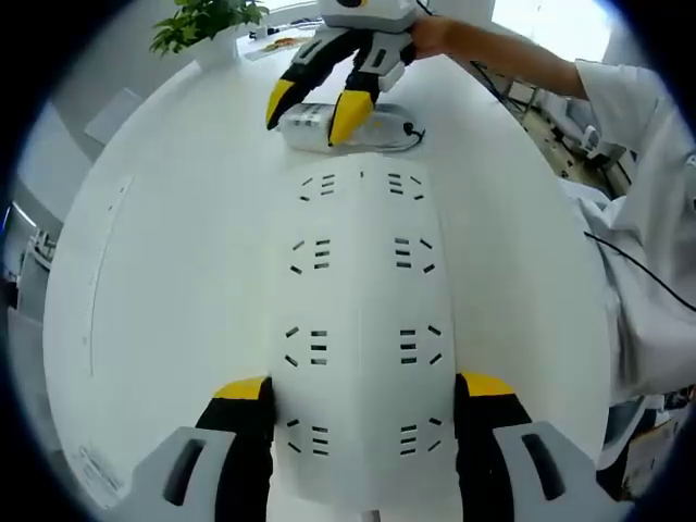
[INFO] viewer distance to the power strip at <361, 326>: 96 mm.
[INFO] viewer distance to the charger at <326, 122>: 144 mm.
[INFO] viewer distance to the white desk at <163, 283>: 140 mm.
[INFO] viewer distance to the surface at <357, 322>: 97 mm.
